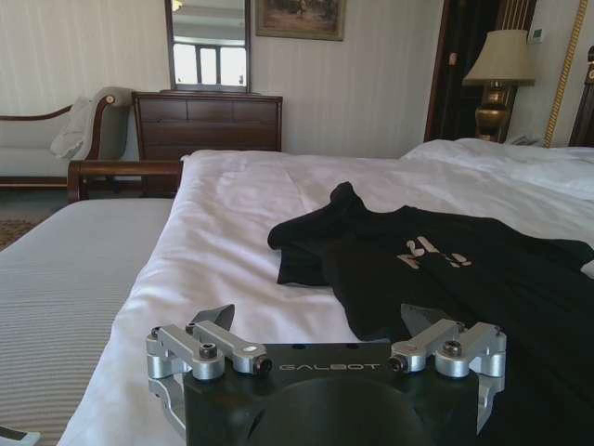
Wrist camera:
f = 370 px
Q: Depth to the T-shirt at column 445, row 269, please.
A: 51.6 cm
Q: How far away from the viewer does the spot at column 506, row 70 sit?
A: 225.0 cm
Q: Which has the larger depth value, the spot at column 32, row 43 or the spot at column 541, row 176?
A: the spot at column 32, row 43
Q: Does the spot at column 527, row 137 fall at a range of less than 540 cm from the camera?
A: yes
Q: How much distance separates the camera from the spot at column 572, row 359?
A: 35.6 cm
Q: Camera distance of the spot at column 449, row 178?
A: 117.9 cm
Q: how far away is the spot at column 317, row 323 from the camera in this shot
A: 39.9 cm
